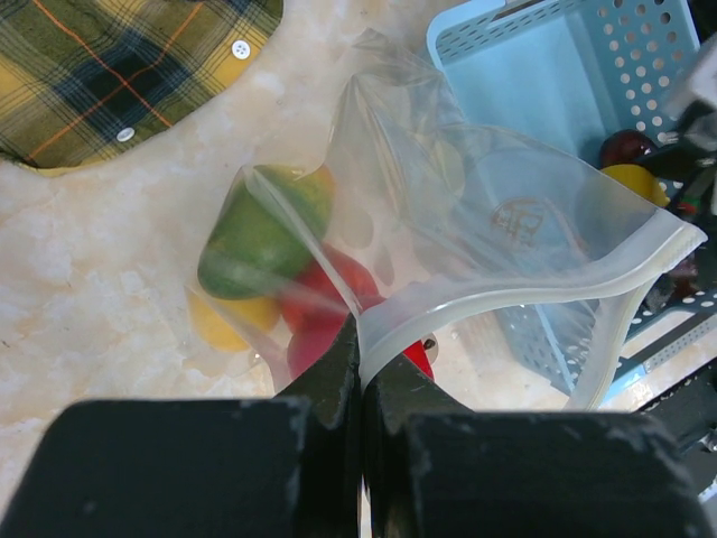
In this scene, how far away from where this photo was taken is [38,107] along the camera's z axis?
28.5 cm

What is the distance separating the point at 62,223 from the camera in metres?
0.30

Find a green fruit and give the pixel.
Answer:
[263,230]

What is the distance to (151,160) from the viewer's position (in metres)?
0.31

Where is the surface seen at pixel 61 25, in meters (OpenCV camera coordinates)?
(-0.184, -0.148, 0.262)

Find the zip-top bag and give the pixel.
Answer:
[504, 214]

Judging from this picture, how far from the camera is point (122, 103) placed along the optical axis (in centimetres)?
30.3

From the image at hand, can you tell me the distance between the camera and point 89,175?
0.30 metres

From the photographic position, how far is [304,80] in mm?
336

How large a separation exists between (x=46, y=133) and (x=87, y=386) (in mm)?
176

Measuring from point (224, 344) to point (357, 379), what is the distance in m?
0.26

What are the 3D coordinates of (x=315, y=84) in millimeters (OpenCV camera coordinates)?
(-38, -144, 339)

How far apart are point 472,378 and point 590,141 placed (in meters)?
0.24

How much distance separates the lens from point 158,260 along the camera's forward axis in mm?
317

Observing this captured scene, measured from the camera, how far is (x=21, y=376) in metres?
0.30

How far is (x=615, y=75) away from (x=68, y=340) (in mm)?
495

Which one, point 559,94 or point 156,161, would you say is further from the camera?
point 559,94

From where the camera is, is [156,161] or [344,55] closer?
[156,161]

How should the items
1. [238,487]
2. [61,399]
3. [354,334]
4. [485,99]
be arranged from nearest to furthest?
[238,487] → [354,334] → [61,399] → [485,99]
